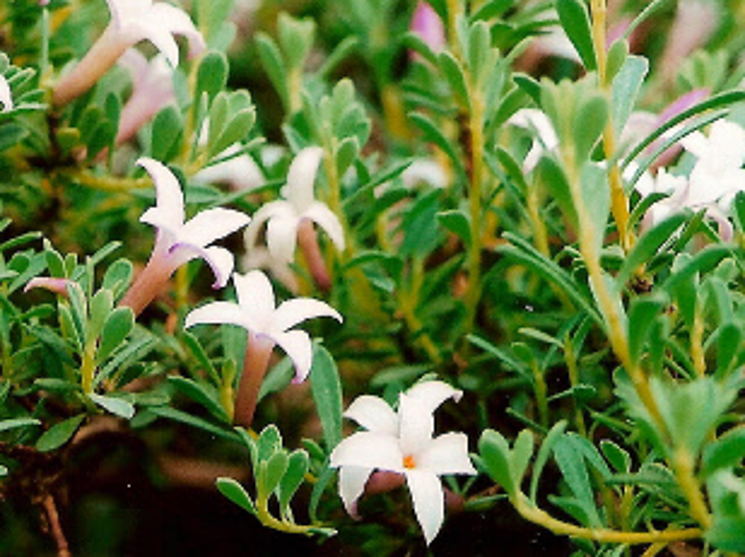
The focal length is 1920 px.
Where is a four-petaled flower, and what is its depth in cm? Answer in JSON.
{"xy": [403, 452], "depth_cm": 17.1}
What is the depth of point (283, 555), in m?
0.222
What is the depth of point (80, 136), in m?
0.188
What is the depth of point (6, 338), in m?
0.174
